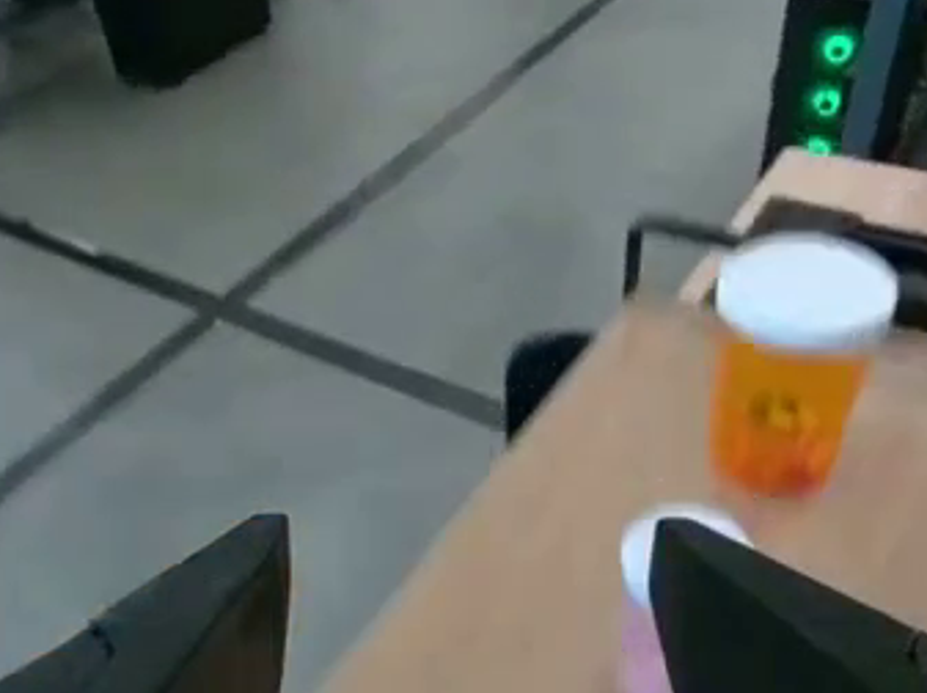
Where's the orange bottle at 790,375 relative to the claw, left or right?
Right.
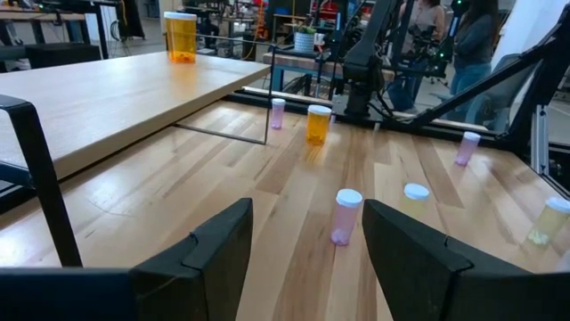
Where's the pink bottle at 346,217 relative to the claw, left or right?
Right.
